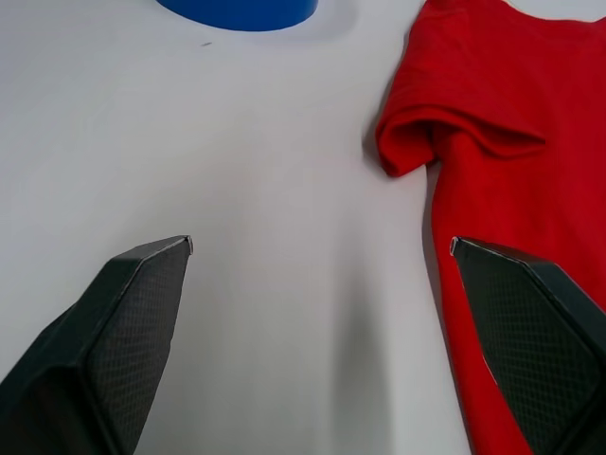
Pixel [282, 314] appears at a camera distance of 0.13 metres.
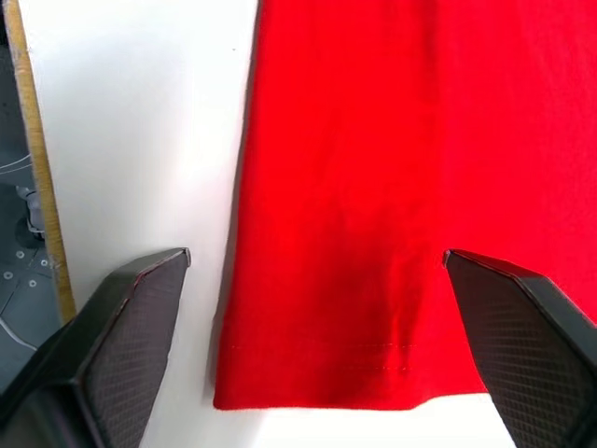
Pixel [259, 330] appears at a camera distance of 0.10 metres.
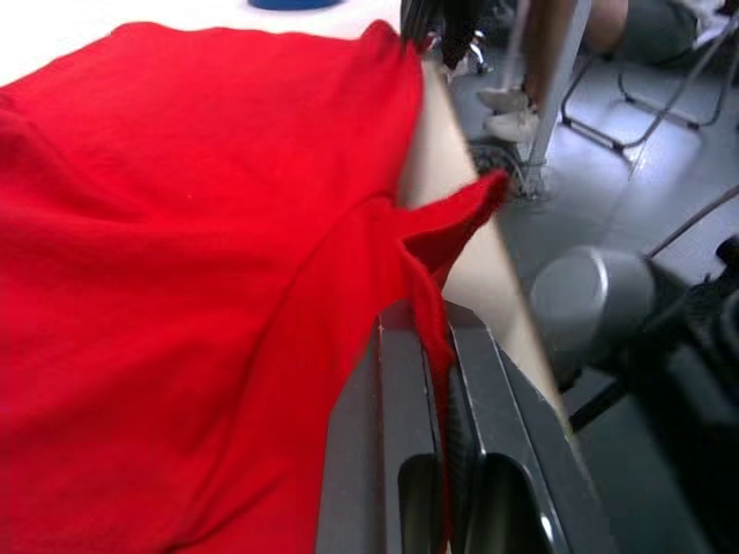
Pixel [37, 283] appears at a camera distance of 0.17 metres.
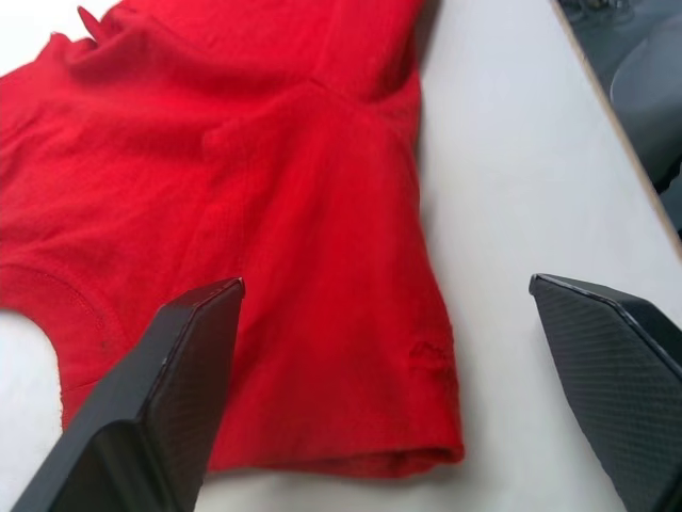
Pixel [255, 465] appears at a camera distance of 0.10 metres.
